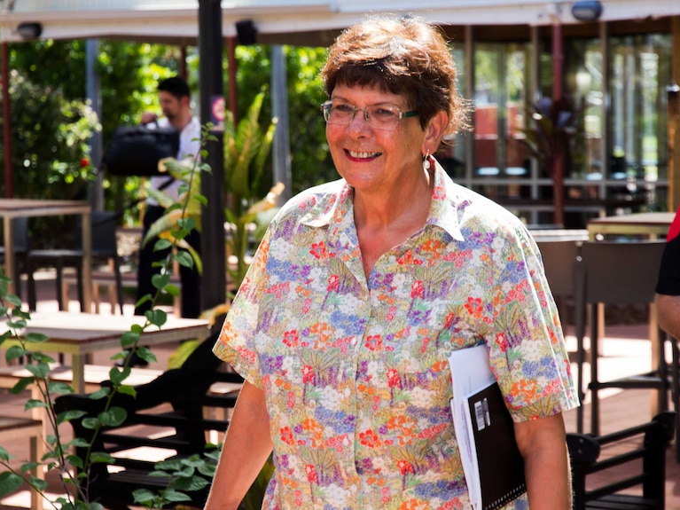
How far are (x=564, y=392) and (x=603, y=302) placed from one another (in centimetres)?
682

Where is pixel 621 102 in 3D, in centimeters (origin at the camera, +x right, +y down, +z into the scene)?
(350, -189, 2516)

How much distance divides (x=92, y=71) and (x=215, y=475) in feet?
85.4

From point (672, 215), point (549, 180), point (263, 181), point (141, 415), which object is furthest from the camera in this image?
point (263, 181)

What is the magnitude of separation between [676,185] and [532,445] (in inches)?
770

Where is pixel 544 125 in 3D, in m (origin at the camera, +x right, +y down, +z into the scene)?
(2.12, -1.34, 20.94)

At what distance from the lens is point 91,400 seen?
21.6ft

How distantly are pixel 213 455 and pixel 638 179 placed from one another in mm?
19383

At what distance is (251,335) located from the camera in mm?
4034

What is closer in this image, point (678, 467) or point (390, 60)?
point (390, 60)

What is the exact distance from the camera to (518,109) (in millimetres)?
26533

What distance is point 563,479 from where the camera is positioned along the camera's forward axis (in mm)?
3614

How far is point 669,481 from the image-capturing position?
9.40 meters

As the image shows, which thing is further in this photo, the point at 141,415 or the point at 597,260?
the point at 597,260

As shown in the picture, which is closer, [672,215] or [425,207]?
[425,207]

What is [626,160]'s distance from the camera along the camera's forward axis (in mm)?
25079

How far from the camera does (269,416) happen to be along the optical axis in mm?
3901

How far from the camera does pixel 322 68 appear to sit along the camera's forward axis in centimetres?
399

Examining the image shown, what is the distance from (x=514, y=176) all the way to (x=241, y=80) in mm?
10043

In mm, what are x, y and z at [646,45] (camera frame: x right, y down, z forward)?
(3736, -2548, 24687)

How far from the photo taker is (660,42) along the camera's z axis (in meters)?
24.6

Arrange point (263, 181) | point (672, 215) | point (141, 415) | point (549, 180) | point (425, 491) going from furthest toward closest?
1. point (263, 181)
2. point (549, 180)
3. point (672, 215)
4. point (141, 415)
5. point (425, 491)

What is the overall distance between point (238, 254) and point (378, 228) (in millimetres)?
8900
